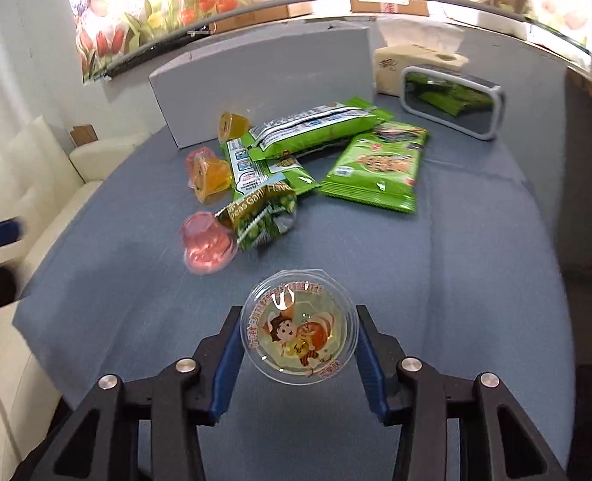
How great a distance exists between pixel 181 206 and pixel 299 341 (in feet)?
0.697

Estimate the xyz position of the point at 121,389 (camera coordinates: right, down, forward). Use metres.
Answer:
(-0.054, 0.046, 0.062)

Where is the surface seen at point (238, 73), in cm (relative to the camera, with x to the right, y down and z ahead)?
(-7.1, -20.6, 28.5)

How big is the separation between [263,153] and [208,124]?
151 mm

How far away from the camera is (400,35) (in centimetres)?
30.1

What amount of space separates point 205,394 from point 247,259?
0.135 metres

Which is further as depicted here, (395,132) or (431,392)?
(395,132)

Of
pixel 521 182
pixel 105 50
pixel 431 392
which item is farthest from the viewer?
pixel 105 50

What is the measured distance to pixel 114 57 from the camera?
539 mm

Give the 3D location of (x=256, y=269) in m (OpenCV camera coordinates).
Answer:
(-0.028, 0.021, 0.191)

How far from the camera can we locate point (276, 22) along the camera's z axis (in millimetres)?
473

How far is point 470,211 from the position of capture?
19.2 centimetres

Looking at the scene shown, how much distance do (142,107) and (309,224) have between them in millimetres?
885

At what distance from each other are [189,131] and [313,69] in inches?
7.31

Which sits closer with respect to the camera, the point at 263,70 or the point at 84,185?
the point at 263,70

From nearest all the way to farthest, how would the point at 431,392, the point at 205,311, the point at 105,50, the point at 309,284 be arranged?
the point at 431,392
the point at 309,284
the point at 205,311
the point at 105,50

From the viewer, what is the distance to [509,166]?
0.221 metres

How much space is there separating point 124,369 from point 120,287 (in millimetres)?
79

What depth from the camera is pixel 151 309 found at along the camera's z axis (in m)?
0.182

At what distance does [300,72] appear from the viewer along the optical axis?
293 mm

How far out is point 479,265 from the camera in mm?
159

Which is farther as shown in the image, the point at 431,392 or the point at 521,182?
the point at 521,182

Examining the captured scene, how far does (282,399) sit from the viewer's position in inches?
5.14
